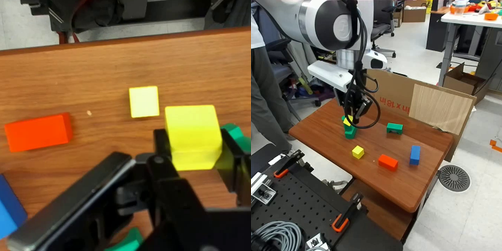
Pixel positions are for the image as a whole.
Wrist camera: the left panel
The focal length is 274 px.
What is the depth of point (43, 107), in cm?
31.1
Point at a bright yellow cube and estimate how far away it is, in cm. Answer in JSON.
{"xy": [143, 101], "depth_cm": 28.3}
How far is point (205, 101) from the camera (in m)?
0.317
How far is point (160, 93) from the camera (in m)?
0.314
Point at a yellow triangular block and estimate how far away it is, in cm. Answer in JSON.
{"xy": [193, 135], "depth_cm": 15.5}
